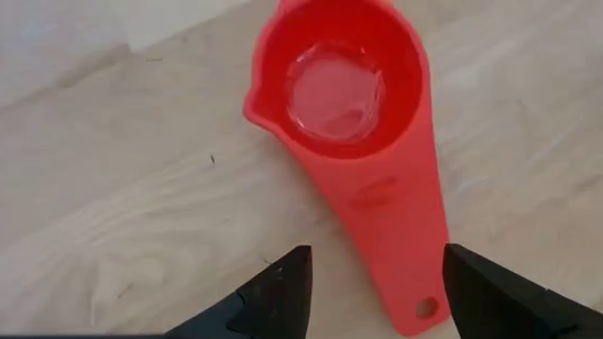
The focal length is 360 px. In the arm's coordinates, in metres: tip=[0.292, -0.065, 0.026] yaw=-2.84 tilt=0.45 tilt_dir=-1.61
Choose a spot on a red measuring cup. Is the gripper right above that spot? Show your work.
Red measuring cup: pixel (340, 98)
Going straight down, the gripper lands at: (356, 256)
Offset right in the image ~ -0.005 m
Offset up in the image ~ 0.063 m
Image right, in the arm's axes = (cos(yaw), sin(yaw)) = (cos(-2.84), sin(-2.84)) = (-0.955, -0.297)
Image up, in the arm's axes = (-sin(yaw), cos(yaw)) = (0.297, -0.955)
Move = offset right * image right + offset up * image up = -0.005 * (-0.955, -0.297) + 0.063 * (0.297, -0.955) = (0.023, -0.059) m
Target = tip + move = (0.292, -0.065) + (0.023, -0.059) = (0.315, -0.124) m
Distance to move = sqrt(0.023**2 + (-0.059)**2) = 0.063 m
Lined up (within 0.02 m)? 0.063 >= 0.02, so no
